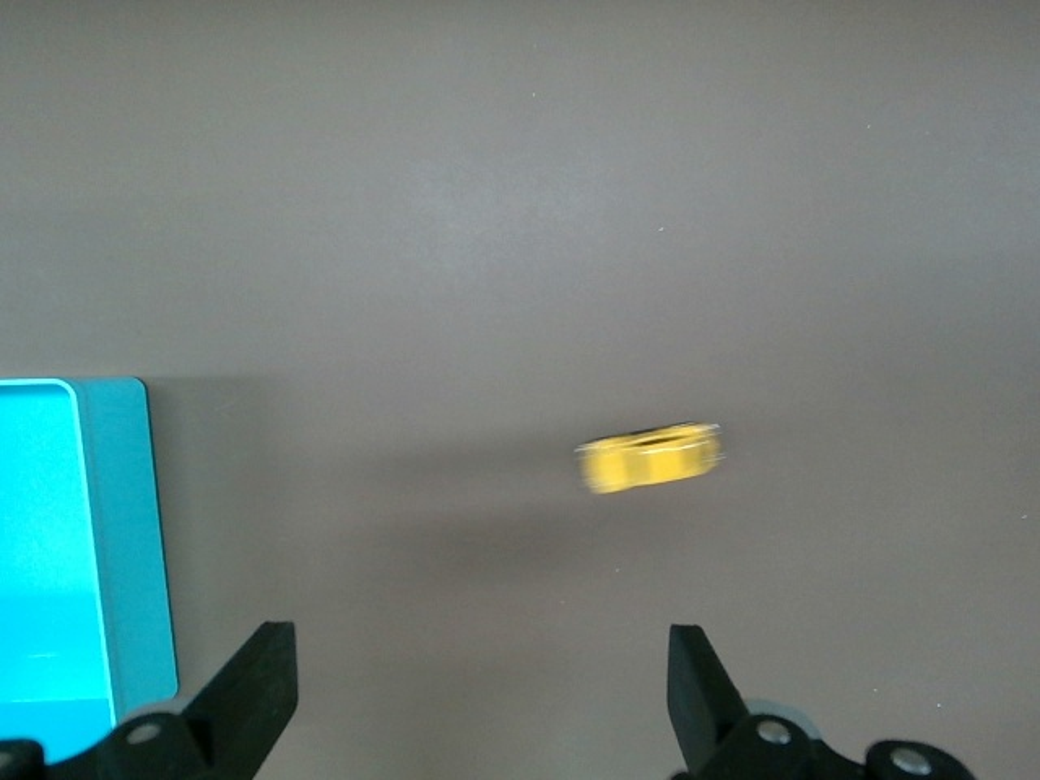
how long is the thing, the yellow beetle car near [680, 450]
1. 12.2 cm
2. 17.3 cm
1
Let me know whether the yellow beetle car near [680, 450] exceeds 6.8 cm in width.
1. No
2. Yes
1
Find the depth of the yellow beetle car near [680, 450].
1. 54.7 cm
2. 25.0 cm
1
